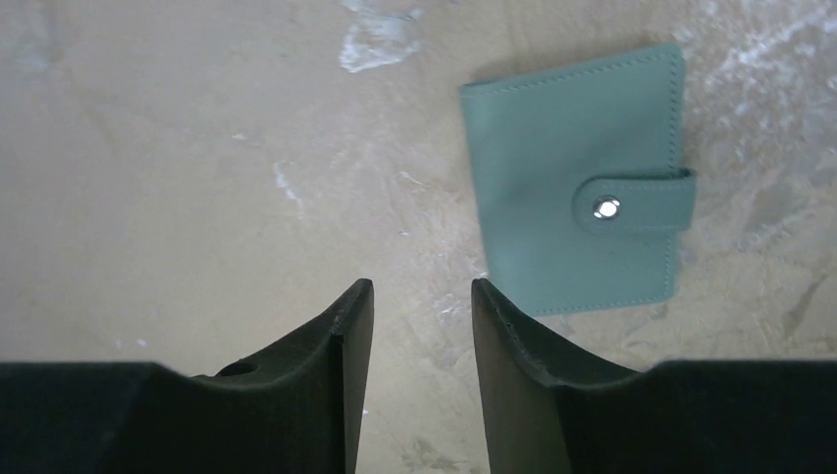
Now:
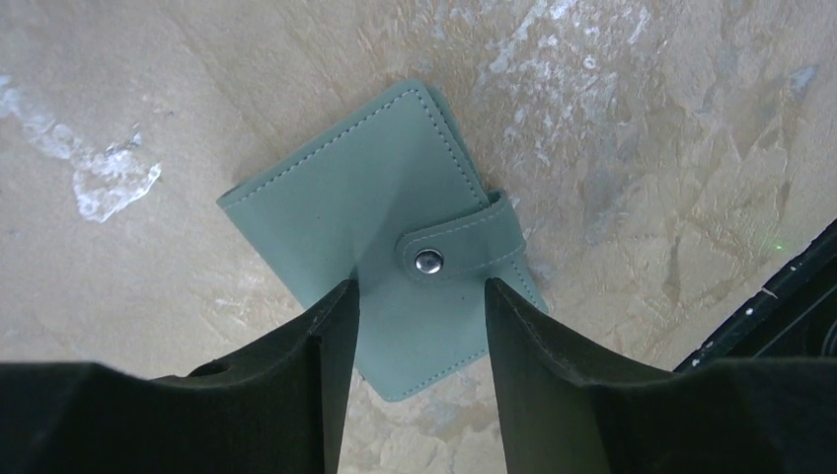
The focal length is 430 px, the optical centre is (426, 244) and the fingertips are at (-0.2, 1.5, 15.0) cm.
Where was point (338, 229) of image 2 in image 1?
[539, 148]
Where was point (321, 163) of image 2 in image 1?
[560, 89]
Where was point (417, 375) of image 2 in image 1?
[535, 303]
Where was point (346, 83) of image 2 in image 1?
[607, 27]
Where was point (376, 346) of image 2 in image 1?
[518, 263]
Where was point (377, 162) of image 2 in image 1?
[602, 103]
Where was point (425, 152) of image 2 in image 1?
[650, 113]
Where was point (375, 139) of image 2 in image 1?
[616, 86]
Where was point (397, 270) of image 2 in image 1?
[570, 208]
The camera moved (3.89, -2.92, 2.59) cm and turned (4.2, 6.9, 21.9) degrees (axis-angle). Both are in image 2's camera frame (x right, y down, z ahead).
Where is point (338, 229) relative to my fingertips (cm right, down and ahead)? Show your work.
Match in image 1: (539, 148)
Lens distortion: small
With the camera's turn undone = (539, 148) rotated by (-4.2, -6.9, -21.9) degrees = (449, 157)
Shift in x = 449 - 338 = 111 px
Pixels from centre = 449 - 426 = 23 px
Depth = (focal length · move right - pixels from centre · move ahead) / shift = (430 · 3.89 - 23 · 2.59) / 111 = (1672.7 - 59.57) / 111 = 1613.13 / 111 = 14.5 cm
Right of the camera = (x - centre x) · depth / focal length = (338 - 426) · 14.5 / 430 = -3.0 cm
Down from the camera = (y - centre y) · depth / focal length = (229 - 244) · 14.5 / 430 = -0.5 cm
From the fingertips = (right, down, depth) - fingertips = (-3.0, -0.5, 14.5) - (-0.2, 1.5, 15.0) = (-2.8, -2.0, -0.5) cm
Between the fingers? maybe
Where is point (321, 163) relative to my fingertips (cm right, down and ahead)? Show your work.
Match in image 1: (560, 89)
Lens distortion: small
With the camera's turn undone = (560, 89) rotated by (-4.2, -6.9, -21.9) degrees = (446, 99)
Shift in x = 446 - 321 = 125 px
Pixels from centre = 446 - 426 = 20 px
Depth = (focal length · move right - pixels from centre · move ahead) / shift = (430 · 3.89 - 20 · 2.59) / 125 = (1672.7 - 51.8) / 125 = 1620.9 / 125 = 13.0 cm
Right of the camera = (x - centre x) · depth / focal length = (321 - 426) · 13.0 / 430 = -3.2 cm
Down from the camera = (y - centre y) · depth / focal length = (163 - 244) · 13.0 / 430 = -2.4 cm
From the fingertips = (right, down, depth) - fingertips = (-3.2, -2.4, 13.0) - (-0.2, 1.5, 15.0) = (-3.0, -3.9, -2.0) cm
Between the fingers? no
